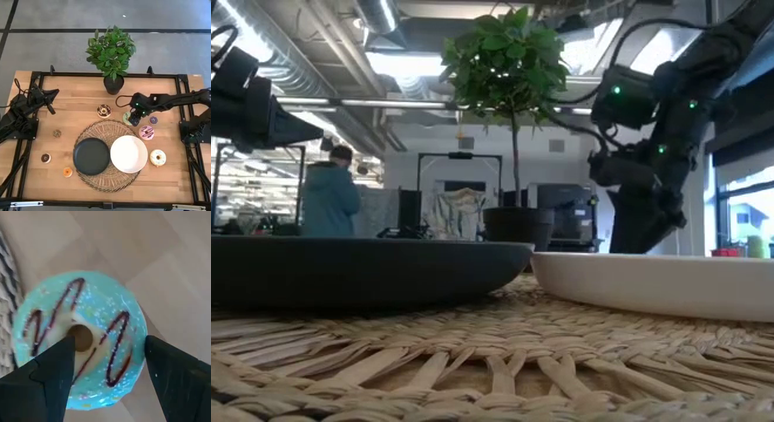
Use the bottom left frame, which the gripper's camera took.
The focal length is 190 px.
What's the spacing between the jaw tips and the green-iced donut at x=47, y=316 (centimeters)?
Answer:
4.0
